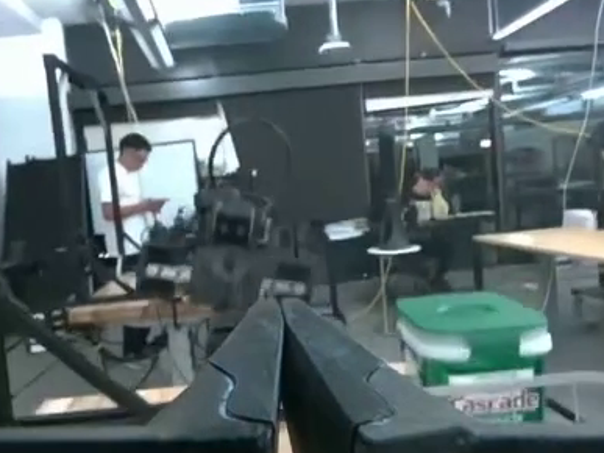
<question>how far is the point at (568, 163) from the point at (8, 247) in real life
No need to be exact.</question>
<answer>4.0 meters</answer>
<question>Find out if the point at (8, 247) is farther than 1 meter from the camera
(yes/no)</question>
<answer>Yes</answer>
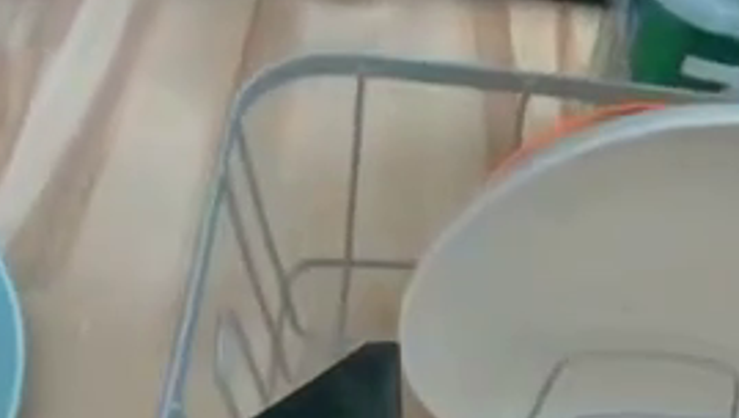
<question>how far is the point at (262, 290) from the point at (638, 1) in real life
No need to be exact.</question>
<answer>0.2 meters</answer>
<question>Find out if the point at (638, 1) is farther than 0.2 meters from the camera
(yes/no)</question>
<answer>Yes</answer>
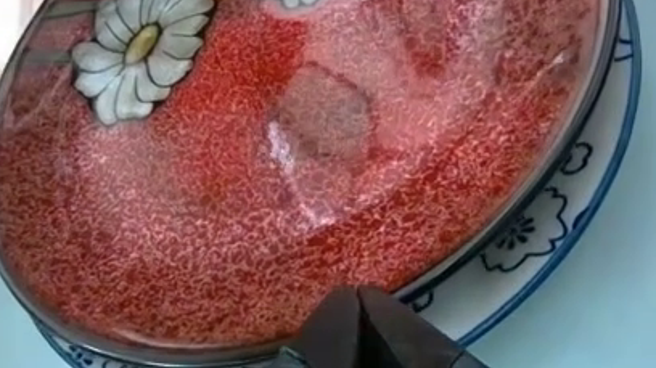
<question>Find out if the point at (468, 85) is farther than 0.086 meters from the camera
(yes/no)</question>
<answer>Yes</answer>
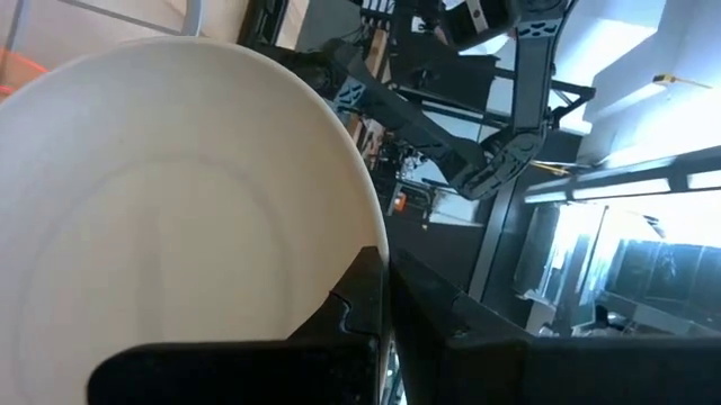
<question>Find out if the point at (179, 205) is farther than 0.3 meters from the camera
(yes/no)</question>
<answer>No</answer>
